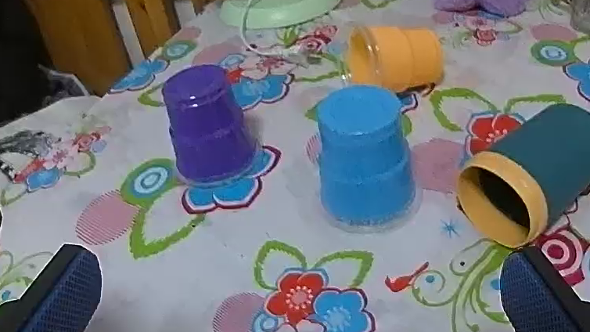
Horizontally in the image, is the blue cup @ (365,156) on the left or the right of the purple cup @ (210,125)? Right.
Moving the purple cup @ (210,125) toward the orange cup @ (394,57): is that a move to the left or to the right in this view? Right.
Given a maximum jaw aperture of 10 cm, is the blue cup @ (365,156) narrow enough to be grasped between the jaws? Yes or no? Yes.
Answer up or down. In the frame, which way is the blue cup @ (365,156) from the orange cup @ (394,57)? Down.
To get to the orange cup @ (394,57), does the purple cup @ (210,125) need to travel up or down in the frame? Up.
